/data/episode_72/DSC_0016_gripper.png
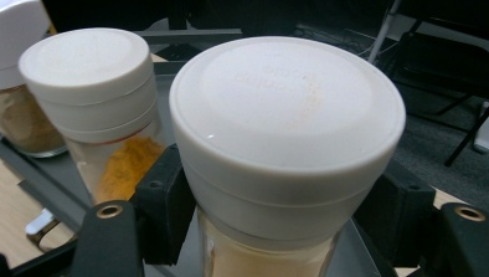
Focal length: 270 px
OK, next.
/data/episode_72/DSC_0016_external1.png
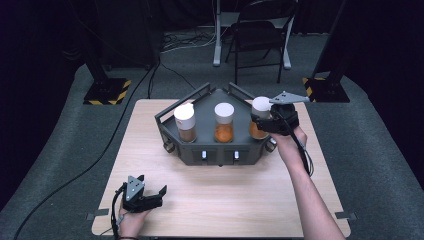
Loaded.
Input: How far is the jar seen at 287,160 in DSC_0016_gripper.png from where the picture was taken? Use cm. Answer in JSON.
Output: {"value_cm": 5.1}
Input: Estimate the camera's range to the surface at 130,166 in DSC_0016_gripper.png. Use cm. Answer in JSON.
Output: {"value_cm": 15.3}
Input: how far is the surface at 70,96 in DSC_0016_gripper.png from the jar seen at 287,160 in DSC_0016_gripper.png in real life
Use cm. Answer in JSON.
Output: {"value_cm": 10.5}
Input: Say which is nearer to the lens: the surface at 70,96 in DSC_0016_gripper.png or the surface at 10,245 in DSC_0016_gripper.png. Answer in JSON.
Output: {"value": "surface at 70,96 in DSC_0016_gripper.png"}
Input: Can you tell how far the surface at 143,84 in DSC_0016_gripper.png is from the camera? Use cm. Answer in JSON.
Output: {"value_cm": 13.1}
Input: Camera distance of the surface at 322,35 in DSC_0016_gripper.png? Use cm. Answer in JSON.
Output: {"value_cm": 214.1}
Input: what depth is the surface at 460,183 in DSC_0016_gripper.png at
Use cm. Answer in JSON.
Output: {"value_cm": 125.4}
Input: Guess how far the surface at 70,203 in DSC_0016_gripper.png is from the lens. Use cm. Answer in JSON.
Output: {"value_cm": 20.6}
